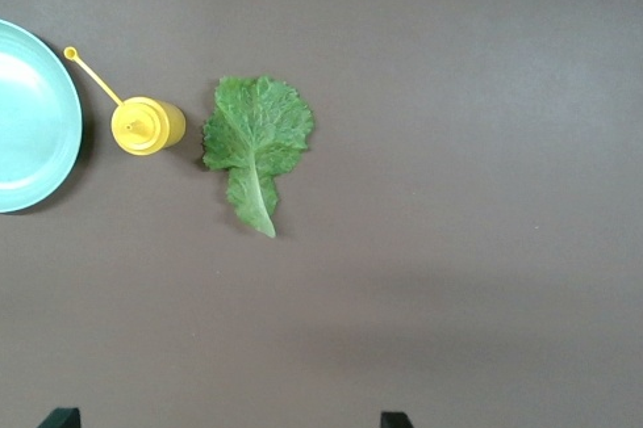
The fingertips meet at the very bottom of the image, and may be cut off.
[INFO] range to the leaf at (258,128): 21 inches.
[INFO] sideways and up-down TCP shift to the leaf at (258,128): Right: 0 inches, then up: 5 inches.
